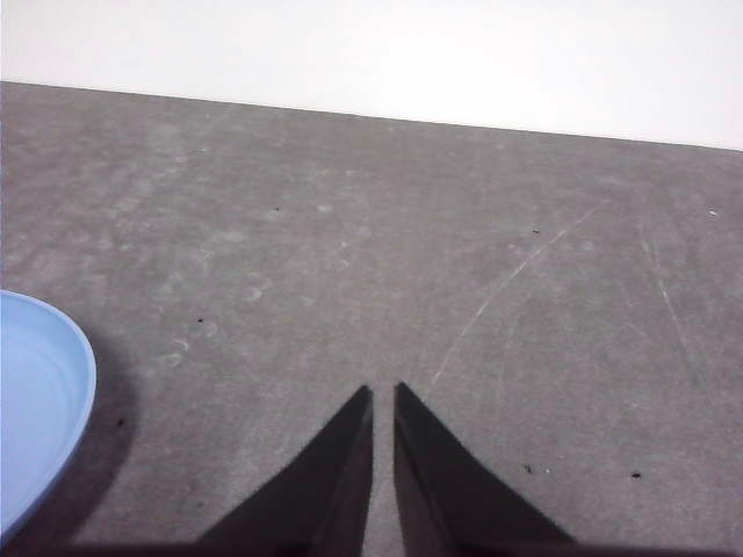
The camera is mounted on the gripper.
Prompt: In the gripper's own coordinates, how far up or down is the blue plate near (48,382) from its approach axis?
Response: down: 70 millimeters

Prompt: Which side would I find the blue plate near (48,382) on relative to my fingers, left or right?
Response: left

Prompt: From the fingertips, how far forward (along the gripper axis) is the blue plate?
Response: 119 millimeters

